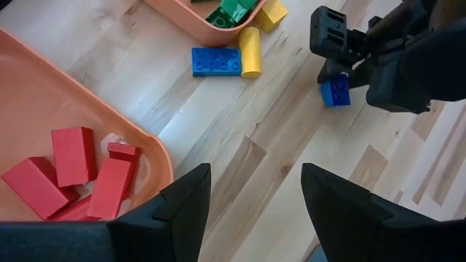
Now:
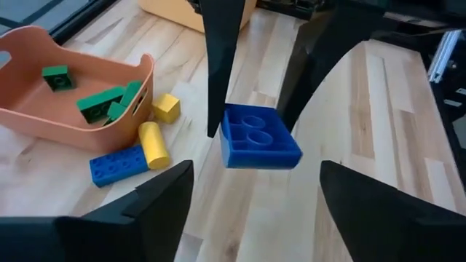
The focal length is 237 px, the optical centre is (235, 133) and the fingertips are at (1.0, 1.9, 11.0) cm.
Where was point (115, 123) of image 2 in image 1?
[238, 28]
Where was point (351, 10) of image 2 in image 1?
out of view
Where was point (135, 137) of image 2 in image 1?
[235, 38]
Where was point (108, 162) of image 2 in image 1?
[209, 57]
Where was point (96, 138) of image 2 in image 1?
[211, 34]
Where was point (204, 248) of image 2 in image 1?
[265, 160]
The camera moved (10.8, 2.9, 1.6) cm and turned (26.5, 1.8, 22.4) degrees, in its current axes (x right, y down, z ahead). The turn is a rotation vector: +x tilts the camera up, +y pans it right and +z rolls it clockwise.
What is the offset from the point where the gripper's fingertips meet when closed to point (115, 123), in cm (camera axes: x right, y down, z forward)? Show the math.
Match in image 1: (238, 28)
Lens distortion: small
Without the rotation = (238, 28) rotated by (-26.5, -1.8, -22.4) degrees = (214, 149)
Parallax in x = 214 - 115 = 99 px
Pixels from centre = 214 - 235 = -21 px
Depth = (focal length · move right - pixels from centre · move ahead) / parallax = (237 · 10.8 - (-21) · 1.6) / 99 = (2559.6 - (-33.6)) / 99 = 2593.2 / 99 = 26.2 cm
Right of the camera = (x - centre x) · depth / focal length = (115 - 235) · 26.2 / 237 = -13.3 cm
Down from the camera = (y - centre y) · depth / focal length = (123 - 133) · 26.2 / 237 = -1.1 cm
Offset = (right, down, depth) - fingertips = (-13.3, -1.1, 26.2) - (1.0, 1.9, 11.0) = (-14.3, -3.0, 15.2) cm
Would closing now pinch that exact spot? no
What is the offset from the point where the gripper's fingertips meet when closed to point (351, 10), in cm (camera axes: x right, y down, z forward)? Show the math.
Match in image 1: out of view, so can't triangulate
Depth by eye ≈ 10.3 cm
Right of the camera = (x - centre x) · depth / focal length = (351 - 235) · 10.3 / 237 = 5.0 cm
Down from the camera = (y - centre y) · depth / focal length = (10 - 133) · 10.3 / 237 = -5.3 cm
Offset = (right, down, depth) - fingertips = (5.0, -5.3, 10.3) - (1.0, 1.9, 11.0) = (4.0, -7.2, -0.7) cm
Would closing now pinch that exact spot? no
